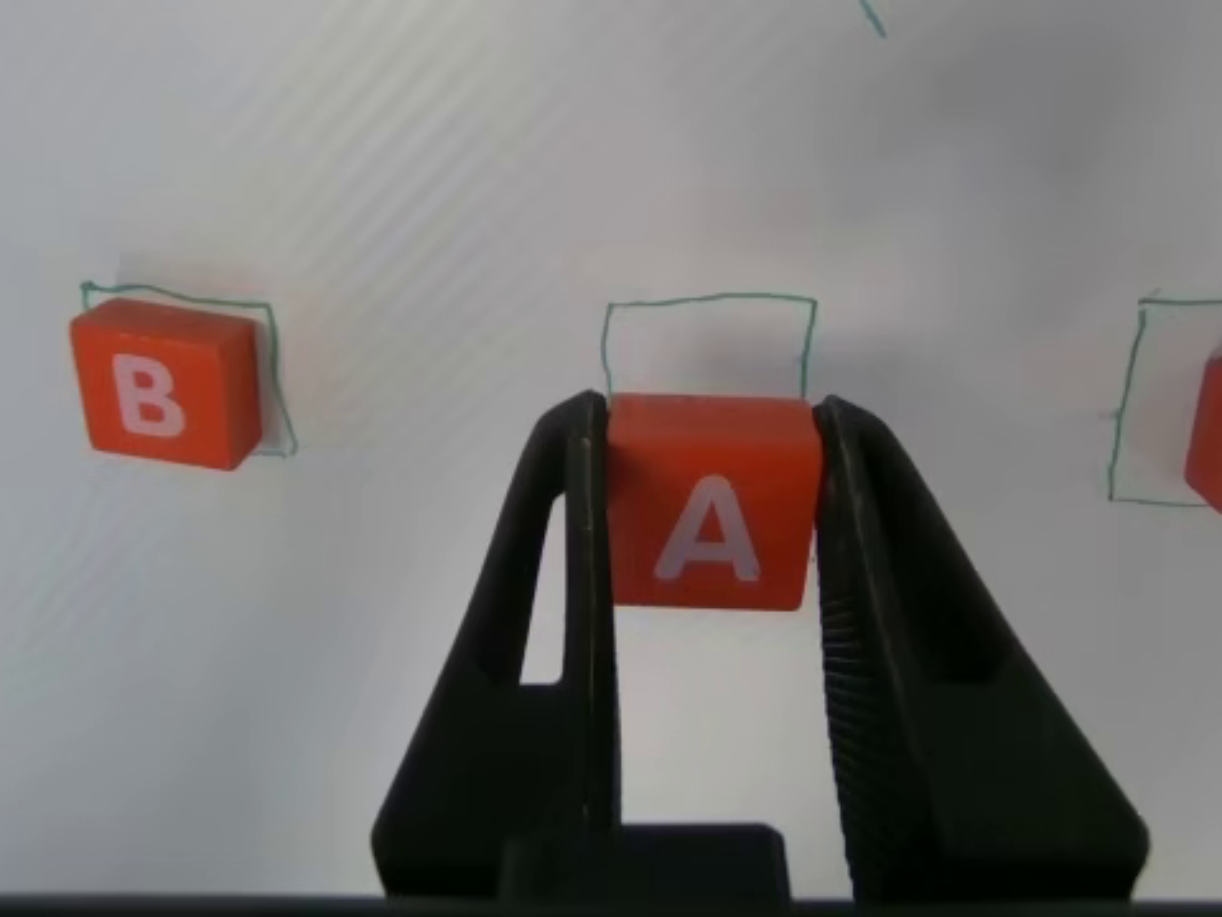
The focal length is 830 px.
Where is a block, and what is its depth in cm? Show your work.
Pixel: (714, 459)
Opposite edges: (708, 607), (716, 398)
Apparent span = sqrt((716 - 708)^2 + (607 - 398)^2) = 209 px
Physical span ≈ 3.1 cm
Distance = focal length * physical span / apparent span = 830 * 3.1 / 209 = 12.3 cm
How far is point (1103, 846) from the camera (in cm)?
6.4
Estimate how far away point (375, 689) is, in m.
0.221
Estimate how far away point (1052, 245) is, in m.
0.158
